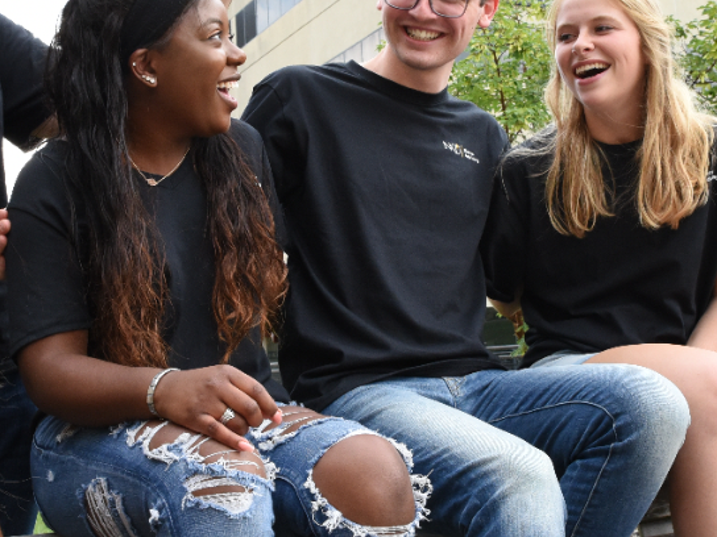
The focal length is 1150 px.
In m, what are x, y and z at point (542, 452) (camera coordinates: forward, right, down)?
(2.52, 0.41, 0.41)

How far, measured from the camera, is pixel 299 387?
2986mm

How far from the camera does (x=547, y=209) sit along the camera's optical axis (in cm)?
331

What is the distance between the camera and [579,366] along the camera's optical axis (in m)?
2.77

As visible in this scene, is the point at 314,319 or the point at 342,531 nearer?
the point at 342,531

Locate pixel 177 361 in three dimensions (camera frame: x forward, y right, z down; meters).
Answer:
(2.61, -0.41, 0.21)

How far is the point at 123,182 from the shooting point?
2.62 m

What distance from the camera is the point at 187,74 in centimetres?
281

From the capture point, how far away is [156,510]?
215 centimetres

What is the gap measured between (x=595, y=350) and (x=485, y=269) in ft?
1.43

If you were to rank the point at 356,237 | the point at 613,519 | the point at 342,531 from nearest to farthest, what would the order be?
the point at 342,531, the point at 613,519, the point at 356,237

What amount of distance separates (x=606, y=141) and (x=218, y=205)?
4.19ft

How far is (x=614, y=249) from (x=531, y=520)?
3.91 ft

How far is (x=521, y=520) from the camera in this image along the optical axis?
7.52 ft

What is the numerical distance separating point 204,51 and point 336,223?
1.94 feet

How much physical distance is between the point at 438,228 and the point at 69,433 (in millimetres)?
1200

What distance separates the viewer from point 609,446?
2.56m

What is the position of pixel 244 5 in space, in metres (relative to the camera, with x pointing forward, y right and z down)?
(35.66, -3.53, -8.16)

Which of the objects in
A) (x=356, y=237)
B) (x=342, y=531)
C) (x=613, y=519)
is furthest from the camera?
(x=356, y=237)

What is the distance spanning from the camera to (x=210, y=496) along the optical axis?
209 centimetres

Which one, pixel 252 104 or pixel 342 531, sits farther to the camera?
pixel 252 104

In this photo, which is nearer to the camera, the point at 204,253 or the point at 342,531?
the point at 342,531

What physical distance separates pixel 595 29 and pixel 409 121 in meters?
0.61
